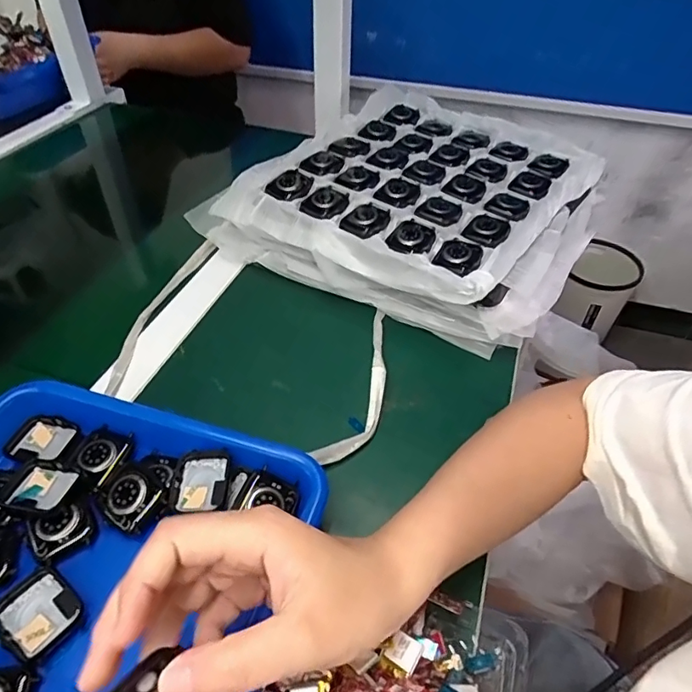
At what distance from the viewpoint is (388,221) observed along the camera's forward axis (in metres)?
0.479

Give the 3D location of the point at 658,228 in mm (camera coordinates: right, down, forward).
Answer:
(645, -243, 1063)

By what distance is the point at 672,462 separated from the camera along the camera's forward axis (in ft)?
0.923

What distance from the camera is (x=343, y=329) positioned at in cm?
48.2

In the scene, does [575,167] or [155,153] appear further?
[155,153]

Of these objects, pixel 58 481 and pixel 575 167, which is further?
pixel 575 167

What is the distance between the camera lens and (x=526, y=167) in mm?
531

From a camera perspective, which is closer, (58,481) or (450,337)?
(58,481)

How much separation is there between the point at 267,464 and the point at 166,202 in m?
1.160

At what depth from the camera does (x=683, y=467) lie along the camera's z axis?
27.5 centimetres

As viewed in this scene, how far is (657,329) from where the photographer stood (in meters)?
1.235

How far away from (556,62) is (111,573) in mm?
877

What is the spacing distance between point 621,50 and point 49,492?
2.838 ft

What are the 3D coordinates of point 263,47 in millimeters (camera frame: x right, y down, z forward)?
(-169, -608, 1047)

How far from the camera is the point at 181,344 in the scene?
45.8cm

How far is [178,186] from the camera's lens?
4.315ft

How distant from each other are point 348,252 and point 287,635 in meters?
0.336

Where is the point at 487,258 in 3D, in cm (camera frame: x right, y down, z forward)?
(12.1, -7.4, 43.9)

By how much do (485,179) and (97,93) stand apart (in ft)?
2.189

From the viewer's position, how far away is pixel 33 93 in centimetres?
78.3

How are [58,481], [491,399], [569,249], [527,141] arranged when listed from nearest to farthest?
1. [58,481]
2. [491,399]
3. [569,249]
4. [527,141]

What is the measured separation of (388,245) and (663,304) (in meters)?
1.022

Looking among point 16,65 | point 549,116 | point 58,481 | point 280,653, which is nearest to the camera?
point 280,653
